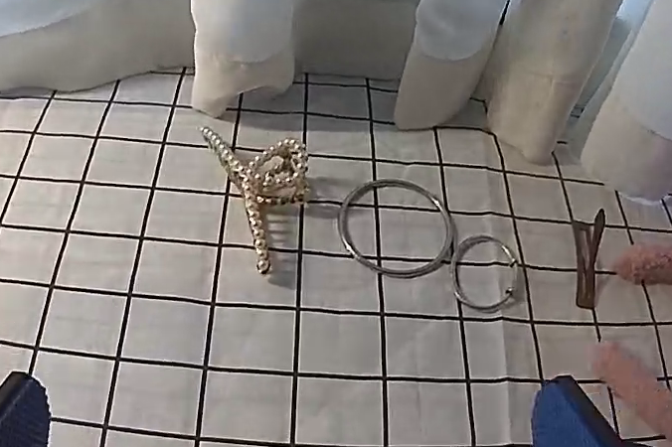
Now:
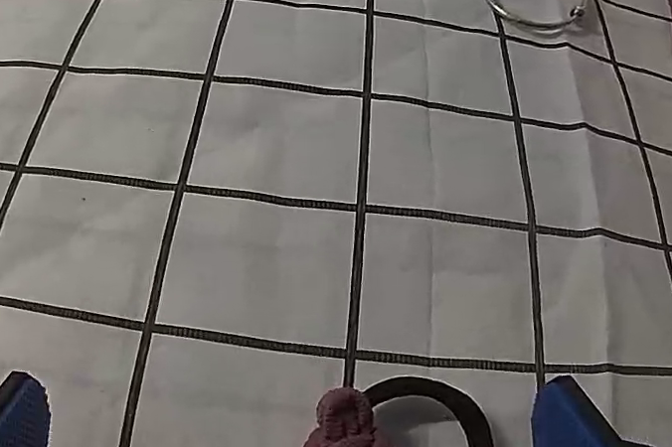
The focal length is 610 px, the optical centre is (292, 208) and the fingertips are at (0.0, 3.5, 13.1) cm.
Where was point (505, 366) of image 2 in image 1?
out of view
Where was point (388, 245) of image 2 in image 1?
out of view
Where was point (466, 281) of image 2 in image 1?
out of view
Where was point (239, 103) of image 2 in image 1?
[315, 391]
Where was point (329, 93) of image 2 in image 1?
[362, 379]
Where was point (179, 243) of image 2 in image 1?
out of view
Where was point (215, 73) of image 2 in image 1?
[298, 370]
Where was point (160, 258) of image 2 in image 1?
out of view
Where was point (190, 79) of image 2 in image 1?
[282, 376]
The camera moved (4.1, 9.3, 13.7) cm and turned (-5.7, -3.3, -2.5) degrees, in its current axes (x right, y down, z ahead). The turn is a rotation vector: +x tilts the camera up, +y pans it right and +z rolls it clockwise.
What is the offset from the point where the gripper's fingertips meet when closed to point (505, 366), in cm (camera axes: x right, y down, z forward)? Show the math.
Same point in image 1: out of view, so can't triangulate
Depth by eye ≈ 13.4 cm
Right of the camera ≈ 5.0 cm
Down from the camera ≈ 3.7 cm
From the fingertips = (right, down, depth) - fingertips = (5.0, 3.7, 13.4) - (0.0, 3.5, 13.1) = (5.0, 0.2, 0.3) cm
Between the fingers? no
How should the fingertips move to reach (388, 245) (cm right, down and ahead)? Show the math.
Same point in image 1: out of view, so can't triangulate
Depth by eye ≈ 14.9 cm
Right of the camera = (x - centre x) × depth / focal length = (388 - 292) × 14.9 / 610 = 2.3 cm
Down from the camera = (y - centre y) × depth / focal length = (245 - 208) × 14.9 / 610 = 0.9 cm
From the fingertips = (right, down, depth) - fingertips = (2.3, 0.9, 14.9) - (0.0, 3.5, 13.1) = (2.3, -2.6, 1.8) cm
Between the fingers? no
